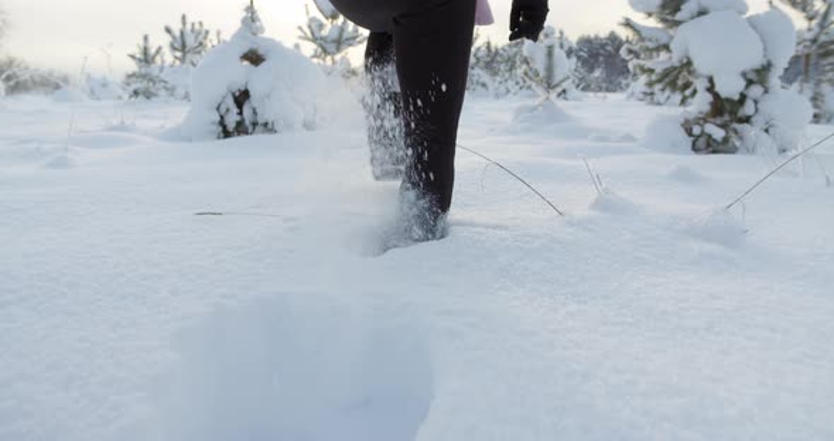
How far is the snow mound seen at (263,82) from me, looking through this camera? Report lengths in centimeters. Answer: 470 centimetres
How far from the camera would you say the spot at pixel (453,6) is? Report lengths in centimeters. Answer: 188 centimetres
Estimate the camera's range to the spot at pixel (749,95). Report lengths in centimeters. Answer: 396 centimetres
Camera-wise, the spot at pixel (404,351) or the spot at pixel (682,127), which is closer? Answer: the spot at pixel (404,351)
